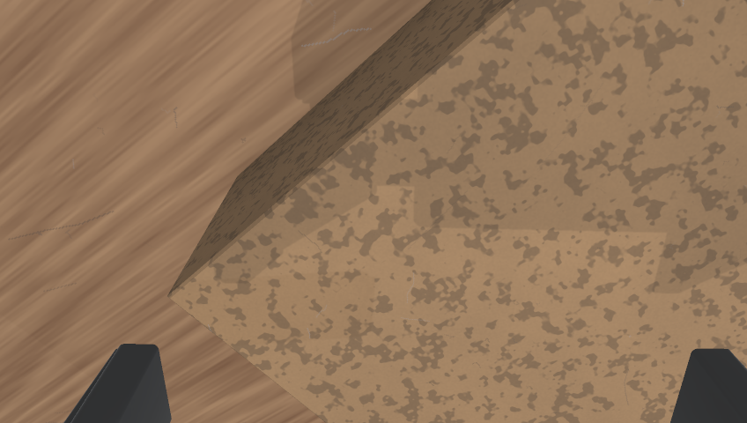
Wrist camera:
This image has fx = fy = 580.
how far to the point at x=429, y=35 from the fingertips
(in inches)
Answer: 3.5 in
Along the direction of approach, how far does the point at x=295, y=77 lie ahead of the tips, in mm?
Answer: 120 mm
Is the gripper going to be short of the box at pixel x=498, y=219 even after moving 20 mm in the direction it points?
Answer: yep
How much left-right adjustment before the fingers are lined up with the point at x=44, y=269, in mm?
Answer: left 151 mm
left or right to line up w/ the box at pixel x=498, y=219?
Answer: right
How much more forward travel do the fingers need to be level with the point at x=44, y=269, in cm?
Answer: 12.5 cm
